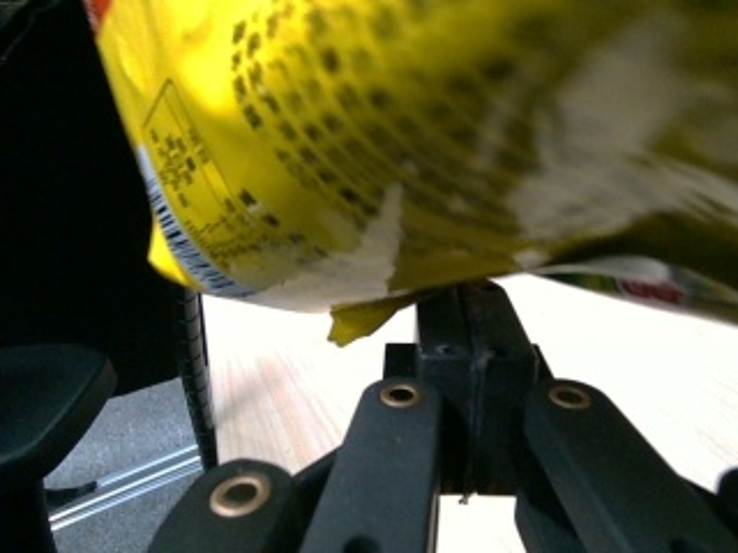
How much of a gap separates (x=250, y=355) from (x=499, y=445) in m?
0.260

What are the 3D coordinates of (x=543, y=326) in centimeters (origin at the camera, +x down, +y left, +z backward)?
(2.8, -9.8, -27.6)

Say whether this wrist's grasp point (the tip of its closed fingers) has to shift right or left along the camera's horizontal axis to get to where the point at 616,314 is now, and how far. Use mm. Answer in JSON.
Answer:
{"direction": "right", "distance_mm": 121}

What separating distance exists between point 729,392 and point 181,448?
121.3 centimetres

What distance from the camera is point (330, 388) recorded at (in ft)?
0.905

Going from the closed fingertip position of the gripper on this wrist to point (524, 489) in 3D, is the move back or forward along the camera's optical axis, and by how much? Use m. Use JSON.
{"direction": "back", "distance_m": 0.040}

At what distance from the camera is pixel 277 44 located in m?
0.064

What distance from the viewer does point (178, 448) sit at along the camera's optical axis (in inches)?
47.47

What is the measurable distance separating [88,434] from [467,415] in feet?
4.883

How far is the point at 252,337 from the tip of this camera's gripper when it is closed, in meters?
0.245

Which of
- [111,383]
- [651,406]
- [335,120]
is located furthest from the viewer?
[111,383]

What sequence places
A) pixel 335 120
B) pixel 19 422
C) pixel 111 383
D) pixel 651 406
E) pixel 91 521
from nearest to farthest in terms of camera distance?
pixel 335 120 → pixel 651 406 → pixel 19 422 → pixel 111 383 → pixel 91 521

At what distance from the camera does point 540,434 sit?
0.065 m

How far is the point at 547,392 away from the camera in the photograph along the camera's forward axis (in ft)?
0.230

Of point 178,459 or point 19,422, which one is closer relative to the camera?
point 19,422

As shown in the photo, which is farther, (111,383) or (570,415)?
(111,383)

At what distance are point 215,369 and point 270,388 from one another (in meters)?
0.049

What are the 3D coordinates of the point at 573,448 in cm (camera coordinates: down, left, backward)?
(2.1, -2.5, -5.9)

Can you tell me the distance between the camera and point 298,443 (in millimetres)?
247

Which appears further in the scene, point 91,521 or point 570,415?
point 91,521

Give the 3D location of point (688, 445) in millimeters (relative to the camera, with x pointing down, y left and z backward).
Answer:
(68, -129, -192)

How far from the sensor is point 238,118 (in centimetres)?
7.0

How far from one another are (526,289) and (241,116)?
0.270 meters

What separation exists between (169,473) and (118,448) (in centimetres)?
19.9

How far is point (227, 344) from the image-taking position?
1.102ft

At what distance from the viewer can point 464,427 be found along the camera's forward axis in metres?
0.079

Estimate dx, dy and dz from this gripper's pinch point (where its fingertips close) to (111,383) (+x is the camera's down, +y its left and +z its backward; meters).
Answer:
(0.053, 0.159, -0.177)
